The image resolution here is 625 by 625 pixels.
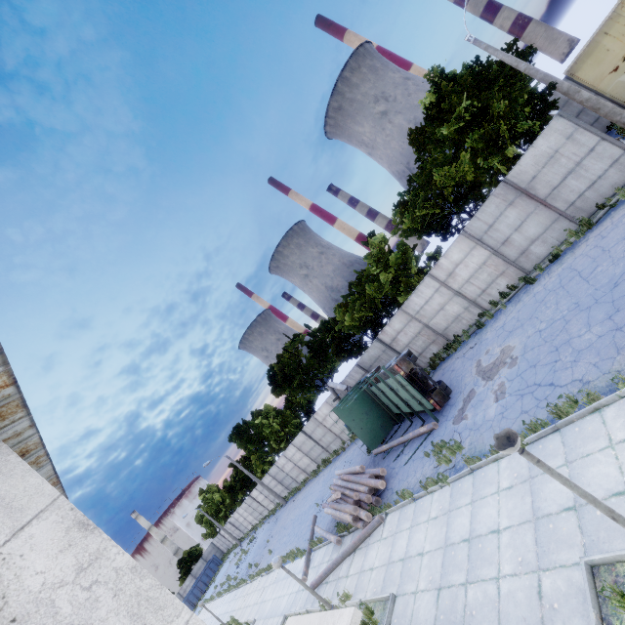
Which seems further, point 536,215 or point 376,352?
point 376,352

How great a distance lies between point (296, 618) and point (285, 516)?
29273 mm

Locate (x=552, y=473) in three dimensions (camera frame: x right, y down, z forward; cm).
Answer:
(275, 184, 359)

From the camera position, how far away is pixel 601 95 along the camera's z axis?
17.0m

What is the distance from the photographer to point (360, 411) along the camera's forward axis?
18.8 metres

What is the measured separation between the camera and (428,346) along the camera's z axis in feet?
63.8

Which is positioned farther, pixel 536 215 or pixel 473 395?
pixel 536 215

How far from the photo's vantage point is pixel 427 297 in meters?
17.9

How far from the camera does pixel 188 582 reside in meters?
58.1

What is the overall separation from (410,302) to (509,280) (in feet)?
16.5

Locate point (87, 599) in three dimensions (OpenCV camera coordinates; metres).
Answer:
(-1.58, 2.01, 2.19)

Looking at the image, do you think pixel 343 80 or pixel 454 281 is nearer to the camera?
pixel 454 281

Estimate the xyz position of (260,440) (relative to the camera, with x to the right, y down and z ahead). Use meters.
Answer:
(-6.87, 16.89, 41.09)

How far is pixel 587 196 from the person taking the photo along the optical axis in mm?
12789

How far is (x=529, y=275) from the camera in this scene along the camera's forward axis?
48.8ft

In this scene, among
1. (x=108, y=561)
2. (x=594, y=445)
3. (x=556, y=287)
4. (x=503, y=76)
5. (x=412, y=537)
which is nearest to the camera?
(x=108, y=561)

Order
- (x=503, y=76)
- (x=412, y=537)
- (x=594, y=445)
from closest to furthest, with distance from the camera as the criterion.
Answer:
1. (x=594, y=445)
2. (x=412, y=537)
3. (x=503, y=76)

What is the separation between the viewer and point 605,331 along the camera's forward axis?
8266 mm

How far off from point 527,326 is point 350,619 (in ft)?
37.5

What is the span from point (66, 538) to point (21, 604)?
0.38 m

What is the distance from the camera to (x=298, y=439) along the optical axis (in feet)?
102

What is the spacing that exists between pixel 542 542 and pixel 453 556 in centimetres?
273

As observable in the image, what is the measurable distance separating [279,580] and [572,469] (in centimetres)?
2085
